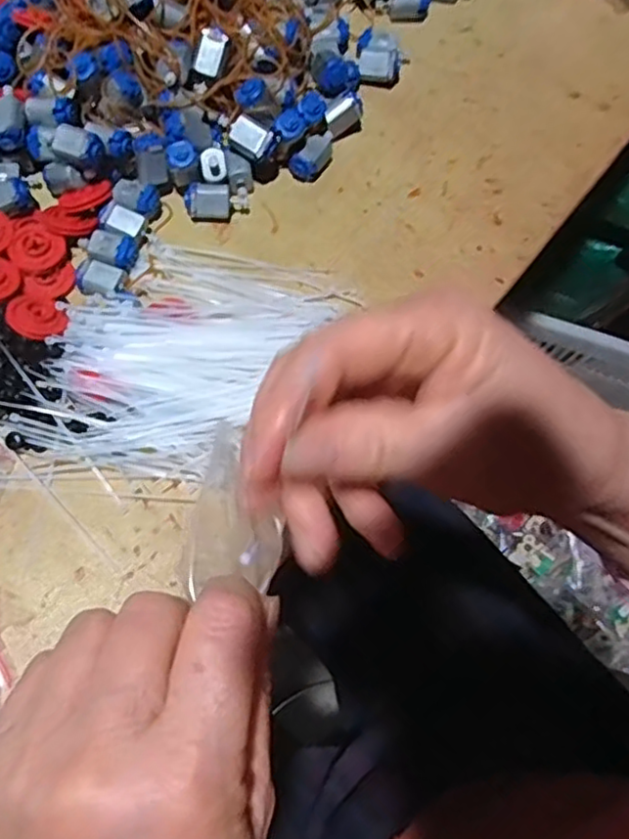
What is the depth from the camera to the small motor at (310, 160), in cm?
41.7
